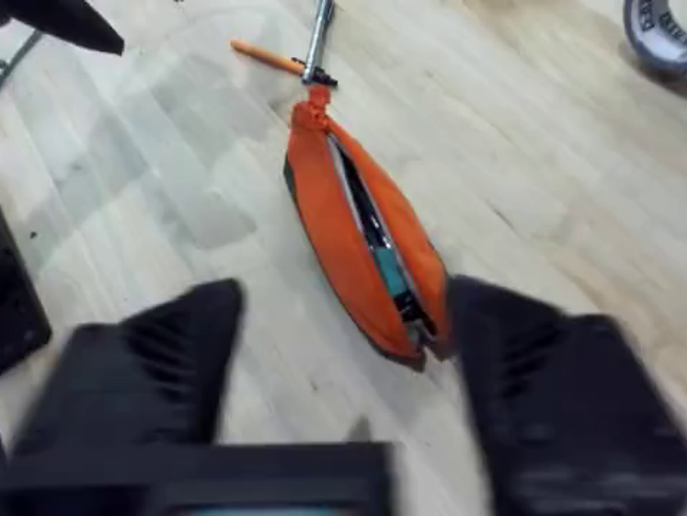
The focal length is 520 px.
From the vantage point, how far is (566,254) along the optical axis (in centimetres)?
42.4

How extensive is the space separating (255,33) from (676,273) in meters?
0.481

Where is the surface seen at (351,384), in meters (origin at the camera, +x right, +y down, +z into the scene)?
(0.006, 0.099, 0.409)

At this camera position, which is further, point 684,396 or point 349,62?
point 349,62

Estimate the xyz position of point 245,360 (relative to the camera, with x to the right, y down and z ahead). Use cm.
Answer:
(-8.1, 8.4, 43.1)

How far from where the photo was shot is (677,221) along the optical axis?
420 millimetres

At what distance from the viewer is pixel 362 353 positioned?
16.45 inches

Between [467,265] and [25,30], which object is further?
[25,30]

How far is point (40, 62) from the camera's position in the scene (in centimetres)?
62.9

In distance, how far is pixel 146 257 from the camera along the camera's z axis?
489 mm

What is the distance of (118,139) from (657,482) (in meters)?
0.572

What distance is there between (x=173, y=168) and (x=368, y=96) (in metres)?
0.210

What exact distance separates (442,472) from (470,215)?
208 millimetres

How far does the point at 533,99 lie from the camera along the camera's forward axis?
0.491 m

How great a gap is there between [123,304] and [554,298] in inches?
14.52

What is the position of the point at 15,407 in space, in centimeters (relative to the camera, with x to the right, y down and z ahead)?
(-28.2, 12.9, 44.9)

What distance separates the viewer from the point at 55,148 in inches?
22.28

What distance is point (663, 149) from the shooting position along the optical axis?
0.448 meters

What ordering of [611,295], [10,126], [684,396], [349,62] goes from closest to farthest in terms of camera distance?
[684,396], [611,295], [349,62], [10,126]

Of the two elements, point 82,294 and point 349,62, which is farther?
point 349,62

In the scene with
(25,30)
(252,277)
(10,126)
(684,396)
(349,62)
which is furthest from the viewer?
(25,30)

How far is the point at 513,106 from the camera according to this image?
49.1 cm

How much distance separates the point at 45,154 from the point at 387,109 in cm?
37.3
